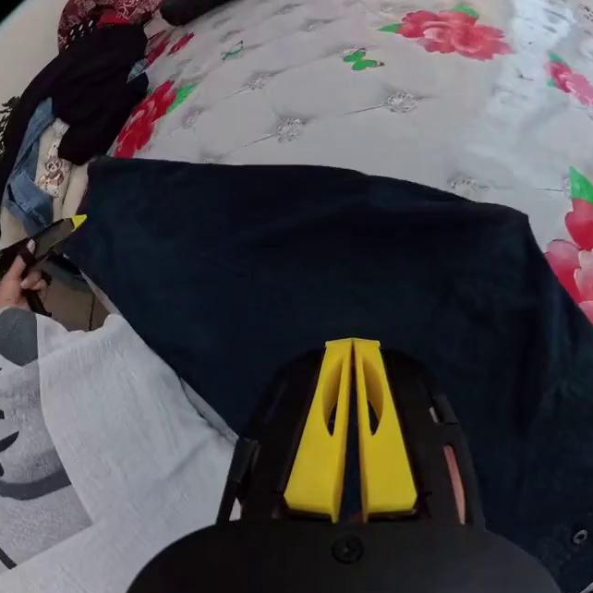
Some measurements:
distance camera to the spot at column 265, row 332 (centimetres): 25.4
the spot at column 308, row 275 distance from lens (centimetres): 24.1
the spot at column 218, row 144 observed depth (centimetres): 33.6
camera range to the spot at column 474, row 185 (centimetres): 20.2
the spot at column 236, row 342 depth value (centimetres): 26.7
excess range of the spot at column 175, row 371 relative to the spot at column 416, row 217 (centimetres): 11.3
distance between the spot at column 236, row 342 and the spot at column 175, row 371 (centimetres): 11.1
